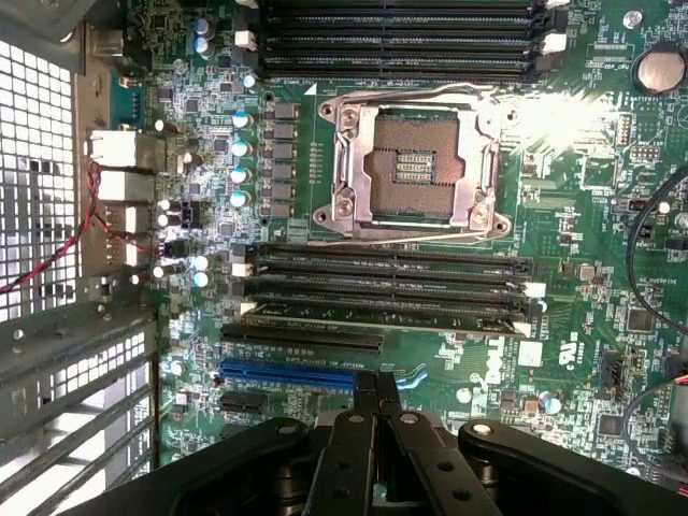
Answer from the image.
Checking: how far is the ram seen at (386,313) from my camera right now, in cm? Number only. 22.7
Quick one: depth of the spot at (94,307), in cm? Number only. 22.2
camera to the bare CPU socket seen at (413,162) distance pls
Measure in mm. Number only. 217
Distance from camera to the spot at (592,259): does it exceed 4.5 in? Yes.
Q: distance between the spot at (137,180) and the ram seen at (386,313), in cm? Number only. 14.9
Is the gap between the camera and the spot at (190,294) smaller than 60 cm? Yes.
